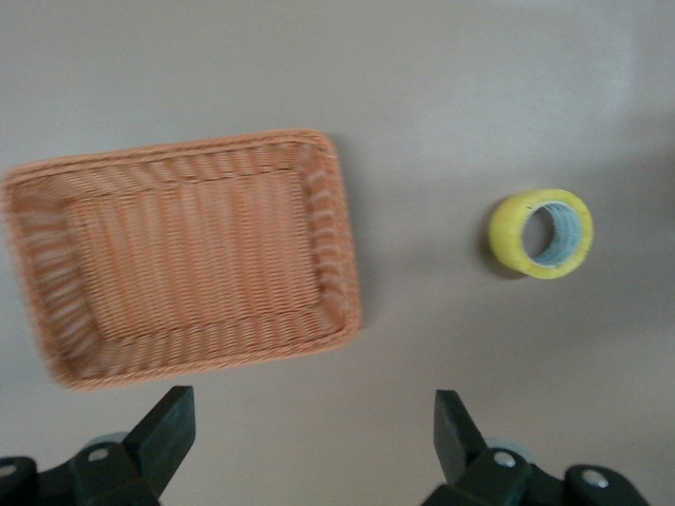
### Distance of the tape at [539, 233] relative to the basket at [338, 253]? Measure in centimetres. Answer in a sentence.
A string stretched from the basket at [338, 253] to the tape at [539, 233] would measure 28.4 centimetres.

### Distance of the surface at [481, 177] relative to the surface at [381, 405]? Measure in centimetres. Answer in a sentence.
A string stretched from the surface at [381, 405] to the surface at [481, 177] would measure 32.8 centimetres.

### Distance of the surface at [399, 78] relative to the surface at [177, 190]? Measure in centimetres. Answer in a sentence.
A string stretched from the surface at [177, 190] to the surface at [399, 78] would measure 29.5 centimetres.

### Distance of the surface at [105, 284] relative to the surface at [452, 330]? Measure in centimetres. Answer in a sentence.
A string stretched from the surface at [452, 330] to the surface at [105, 284] would measure 43.9 centimetres.

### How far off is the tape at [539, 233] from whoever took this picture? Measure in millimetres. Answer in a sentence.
From the lens, the tape at [539, 233] is about 542 millimetres away.

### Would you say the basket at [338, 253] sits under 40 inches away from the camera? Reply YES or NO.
YES

